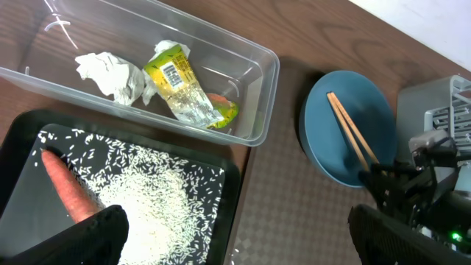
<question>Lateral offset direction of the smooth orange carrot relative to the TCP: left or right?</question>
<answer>Confirmed: left.</answer>
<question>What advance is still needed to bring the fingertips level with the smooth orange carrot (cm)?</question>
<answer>Close to 14.8 cm.</answer>
